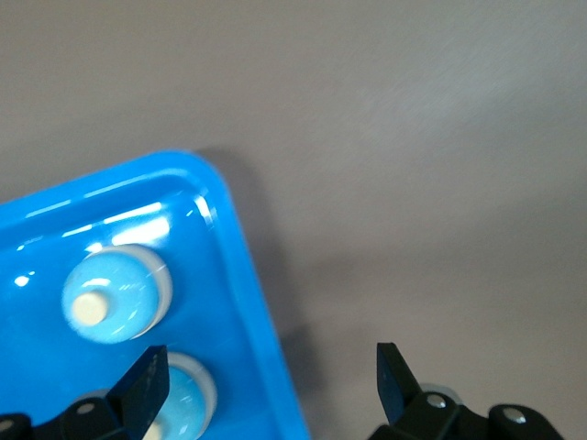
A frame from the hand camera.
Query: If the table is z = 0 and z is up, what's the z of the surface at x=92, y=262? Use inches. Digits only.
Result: 1.3
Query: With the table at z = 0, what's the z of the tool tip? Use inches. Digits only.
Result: 3.2
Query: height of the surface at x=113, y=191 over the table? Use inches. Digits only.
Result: 1.2
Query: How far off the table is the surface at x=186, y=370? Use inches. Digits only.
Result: 0.7
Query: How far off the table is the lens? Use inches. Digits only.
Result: 9.4
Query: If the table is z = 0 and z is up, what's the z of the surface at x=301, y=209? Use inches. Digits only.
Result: 0.0
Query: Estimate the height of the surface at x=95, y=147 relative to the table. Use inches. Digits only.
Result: 0.0
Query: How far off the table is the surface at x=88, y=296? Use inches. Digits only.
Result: 1.8
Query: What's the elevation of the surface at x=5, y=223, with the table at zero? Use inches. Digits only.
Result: 1.3
